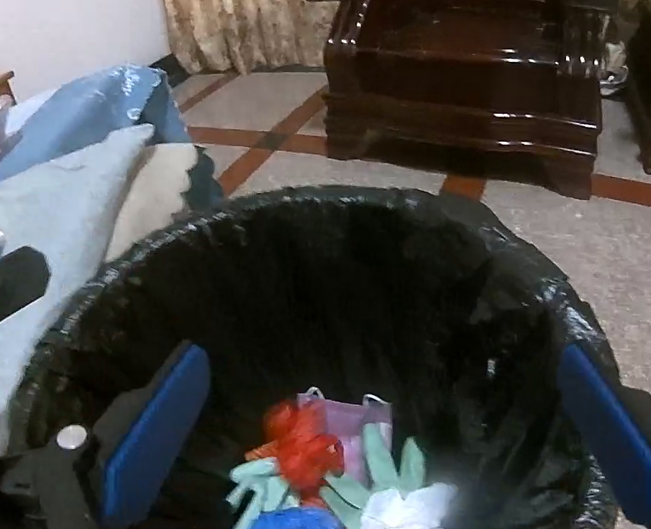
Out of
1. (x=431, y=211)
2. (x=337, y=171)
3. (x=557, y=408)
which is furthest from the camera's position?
(x=337, y=171)

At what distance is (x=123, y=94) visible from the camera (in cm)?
91.4

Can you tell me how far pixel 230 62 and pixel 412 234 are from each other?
7.674 ft

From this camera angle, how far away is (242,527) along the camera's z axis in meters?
0.341

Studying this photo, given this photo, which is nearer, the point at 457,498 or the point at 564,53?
the point at 457,498

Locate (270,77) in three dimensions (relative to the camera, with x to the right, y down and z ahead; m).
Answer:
(-0.298, -0.928, 2.069)

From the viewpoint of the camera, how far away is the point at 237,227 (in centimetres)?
32.0

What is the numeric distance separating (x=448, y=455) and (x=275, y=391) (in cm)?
16.6

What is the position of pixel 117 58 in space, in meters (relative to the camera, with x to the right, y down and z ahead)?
(-1.177, -1.077, 2.034)

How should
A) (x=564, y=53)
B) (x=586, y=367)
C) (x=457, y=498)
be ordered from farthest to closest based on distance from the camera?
1. (x=564, y=53)
2. (x=457, y=498)
3. (x=586, y=367)

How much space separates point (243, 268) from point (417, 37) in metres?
1.063

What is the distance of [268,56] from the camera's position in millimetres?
2128

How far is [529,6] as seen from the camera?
119.1cm

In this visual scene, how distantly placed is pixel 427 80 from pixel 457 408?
3.154ft

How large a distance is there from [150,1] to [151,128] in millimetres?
2225

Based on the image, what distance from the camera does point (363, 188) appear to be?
0.306m

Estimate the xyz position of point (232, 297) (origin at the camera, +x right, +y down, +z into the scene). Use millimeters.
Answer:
(-74, 27, 344)

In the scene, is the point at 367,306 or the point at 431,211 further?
the point at 367,306

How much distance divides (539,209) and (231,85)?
5.561 ft

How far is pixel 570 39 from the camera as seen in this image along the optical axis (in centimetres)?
83.3

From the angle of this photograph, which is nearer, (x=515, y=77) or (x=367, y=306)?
(x=367, y=306)

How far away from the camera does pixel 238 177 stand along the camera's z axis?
1402mm

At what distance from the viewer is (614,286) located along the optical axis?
786 mm
